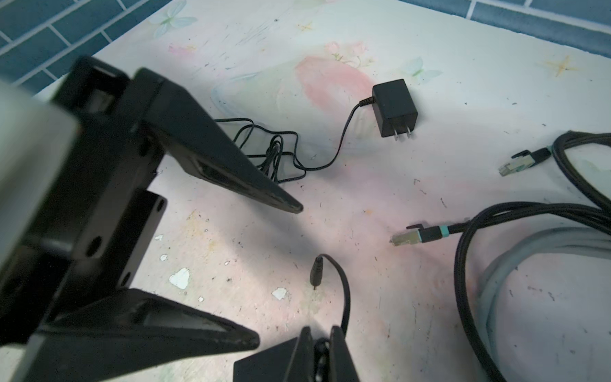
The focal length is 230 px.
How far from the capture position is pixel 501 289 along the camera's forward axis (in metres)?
0.167

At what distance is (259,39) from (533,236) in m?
0.424

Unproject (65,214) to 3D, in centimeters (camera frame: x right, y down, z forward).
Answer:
(-7.8, 0.7, 8.0)

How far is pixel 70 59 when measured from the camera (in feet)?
1.653

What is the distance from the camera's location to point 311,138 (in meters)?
0.273

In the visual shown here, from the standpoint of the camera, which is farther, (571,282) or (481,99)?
(481,99)

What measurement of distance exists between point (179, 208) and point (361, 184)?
0.657 ft

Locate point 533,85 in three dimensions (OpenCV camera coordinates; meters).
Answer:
(0.250, -0.108, 0.247)

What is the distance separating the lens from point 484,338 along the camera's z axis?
0.460 ft

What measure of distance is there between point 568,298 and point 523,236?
0.048m

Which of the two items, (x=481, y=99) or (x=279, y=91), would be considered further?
(x=279, y=91)

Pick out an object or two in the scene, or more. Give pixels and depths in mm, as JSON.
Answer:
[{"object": "table", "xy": [393, 33], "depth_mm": 335}, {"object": "plug", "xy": [316, 272], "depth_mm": 197}]

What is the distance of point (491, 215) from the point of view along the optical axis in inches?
6.58

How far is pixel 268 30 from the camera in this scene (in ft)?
1.311

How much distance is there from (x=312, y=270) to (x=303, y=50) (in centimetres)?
30.2

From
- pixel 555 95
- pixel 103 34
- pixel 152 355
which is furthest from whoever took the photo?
pixel 103 34

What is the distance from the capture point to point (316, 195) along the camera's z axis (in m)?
0.237

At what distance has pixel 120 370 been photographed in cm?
8.1
